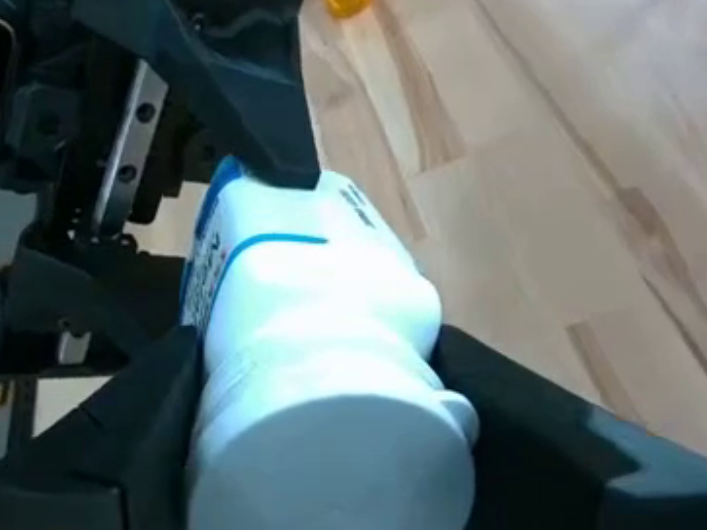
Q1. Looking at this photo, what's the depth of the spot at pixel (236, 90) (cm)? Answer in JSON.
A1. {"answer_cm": 13.2}

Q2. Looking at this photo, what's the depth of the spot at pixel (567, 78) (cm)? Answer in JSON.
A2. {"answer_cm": 41.7}

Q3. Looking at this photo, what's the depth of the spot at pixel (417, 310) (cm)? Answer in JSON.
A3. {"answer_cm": 9.7}

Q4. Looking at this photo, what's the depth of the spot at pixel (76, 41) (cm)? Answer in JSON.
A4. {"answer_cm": 17.4}

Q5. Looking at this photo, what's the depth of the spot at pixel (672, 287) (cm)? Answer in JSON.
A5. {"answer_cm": 32.4}

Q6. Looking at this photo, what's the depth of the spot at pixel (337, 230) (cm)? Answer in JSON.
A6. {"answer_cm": 10.5}

